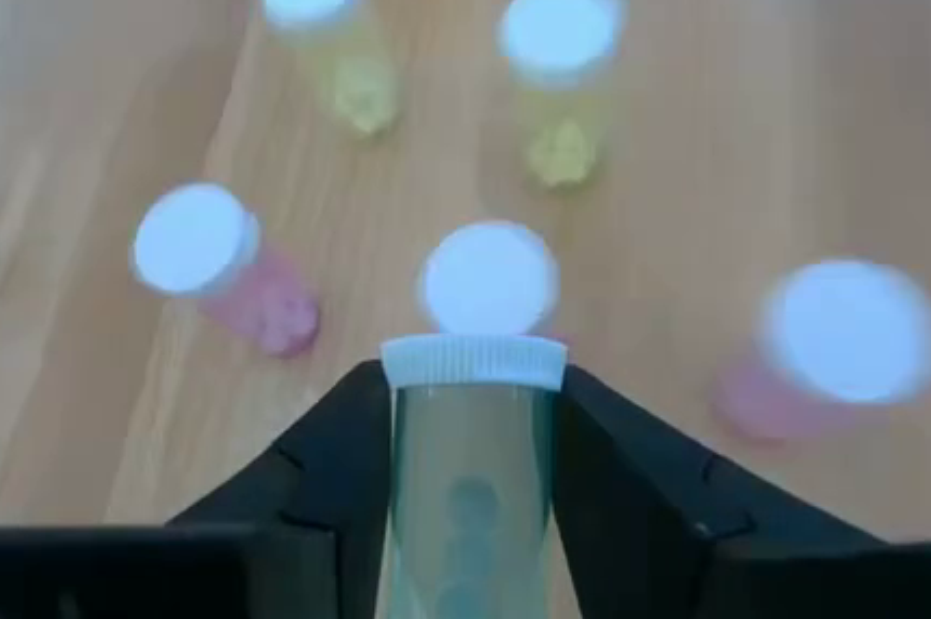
How far into the scene is the pink bottle at [204, 260], counting from the camera? Tell me briefly.
=> Roughly 154 mm.
The pink bottle at [204, 260]: how wide? Tell me briefly.
=> Something like 24 mm.
